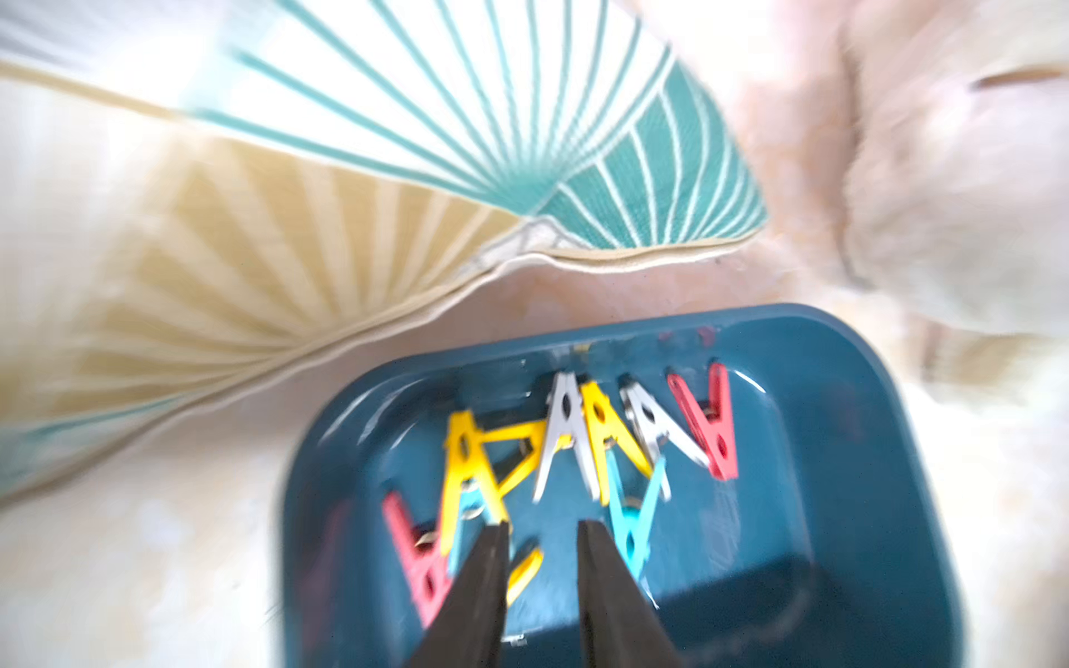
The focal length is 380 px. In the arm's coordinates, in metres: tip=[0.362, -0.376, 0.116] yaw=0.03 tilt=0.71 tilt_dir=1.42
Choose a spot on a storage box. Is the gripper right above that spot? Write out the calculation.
Storage box: pixel (810, 491)
Going straight down, the gripper lands at: (510, 484)
Offset right in the picture ~ 0.165 m
Offset up in the picture ~ -0.007 m
Picture right, in the arm's axes = (cos(yaw), sin(yaw)) = (cos(0.03), sin(0.03)) = (1.000, 0.030)
Picture up, in the arm's axes = (-sin(yaw), cos(yaw)) = (-0.030, 1.000)
Move = offset right * picture right + offset up * picture up = 0.165 * (1.000, 0.030) + (-0.007) * (-0.030, 1.000) = (0.165, -0.002) m
Goal = tip + move = (0.362, -0.376) + (0.165, -0.002) = (0.527, -0.378) m
Length of the move = sqrt(0.165**2 + (-0.002)**2) = 0.165 m
Lined up (within 0.02 m)? 0.165 >= 0.02, so no
